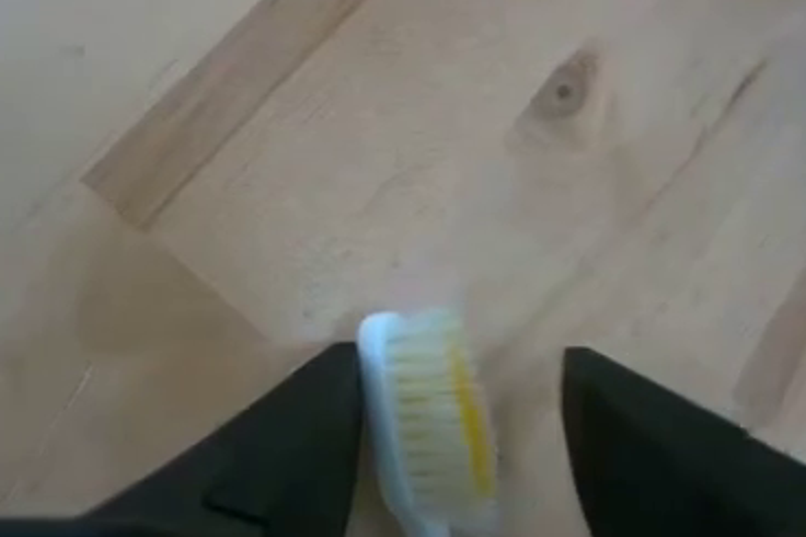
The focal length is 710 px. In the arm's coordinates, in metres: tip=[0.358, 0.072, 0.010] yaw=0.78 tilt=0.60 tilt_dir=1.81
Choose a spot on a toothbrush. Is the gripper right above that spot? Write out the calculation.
Toothbrush: pixel (425, 410)
Going straight down, the gripper lands at: (461, 373)
Gap right in the image ≈ -0.009 m
Gap up in the image ≈ -0.005 m
Image right, in the arm's axes = (cos(yaw), sin(yaw)) = (cos(0.78), sin(0.78)) = (0.711, 0.703)
Image up, in the arm's axes = (-sin(yaw), cos(yaw)) = (-0.703, 0.711)
Move = gap right · image right + gap up · image up = -0.009 · (0.711, 0.703) + (-0.005) · (-0.703, 0.711) = (-0.003, -0.010) m
Goal = tip + move = (0.358, 0.072) + (-0.003, -0.010) = (0.355, 0.062) m
Distance to move = √((-0.003)² + (-0.010)²) = 0.010 m
Lined up (within 0.02 m)? 0.010 < 0.02, so yes
